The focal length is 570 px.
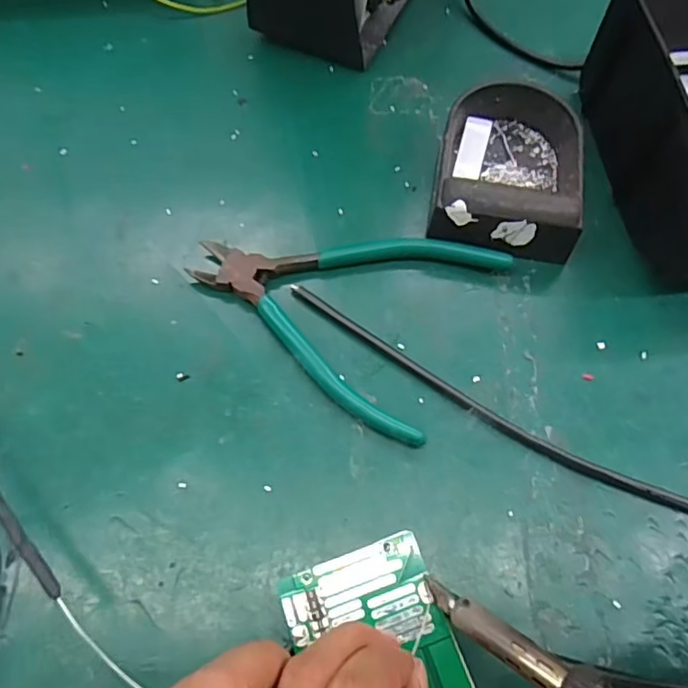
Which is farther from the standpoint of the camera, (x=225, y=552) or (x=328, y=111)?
(x=328, y=111)

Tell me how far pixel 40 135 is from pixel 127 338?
0.157 m

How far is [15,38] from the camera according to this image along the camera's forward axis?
387 millimetres

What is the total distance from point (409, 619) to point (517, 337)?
0.474 ft

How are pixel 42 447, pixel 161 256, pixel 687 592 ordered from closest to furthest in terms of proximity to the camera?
pixel 687 592 → pixel 42 447 → pixel 161 256

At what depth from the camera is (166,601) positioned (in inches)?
9.40

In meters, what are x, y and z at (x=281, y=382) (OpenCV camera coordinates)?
(-0.031, 0.019, 0.280)

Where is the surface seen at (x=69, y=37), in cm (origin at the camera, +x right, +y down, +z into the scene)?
(-18.8, -21.0, 39.0)

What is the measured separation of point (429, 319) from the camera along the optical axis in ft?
0.966

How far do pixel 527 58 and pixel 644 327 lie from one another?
20.3cm

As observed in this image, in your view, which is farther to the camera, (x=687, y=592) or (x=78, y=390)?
(x=78, y=390)

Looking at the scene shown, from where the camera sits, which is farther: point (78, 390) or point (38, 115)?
point (38, 115)

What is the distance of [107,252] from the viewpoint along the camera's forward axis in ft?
1.027

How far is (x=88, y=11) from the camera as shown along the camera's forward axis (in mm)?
401

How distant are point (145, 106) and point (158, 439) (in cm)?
22.2

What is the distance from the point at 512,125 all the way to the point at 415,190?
75 mm

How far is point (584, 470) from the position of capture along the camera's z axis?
0.261m

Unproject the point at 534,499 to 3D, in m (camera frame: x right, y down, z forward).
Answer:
(0.086, 0.070, 0.256)

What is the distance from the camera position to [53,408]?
0.909ft

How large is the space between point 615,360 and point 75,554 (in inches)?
10.58

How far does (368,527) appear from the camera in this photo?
25.1 cm

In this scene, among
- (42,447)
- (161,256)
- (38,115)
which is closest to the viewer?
(42,447)

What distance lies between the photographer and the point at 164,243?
1.034 ft
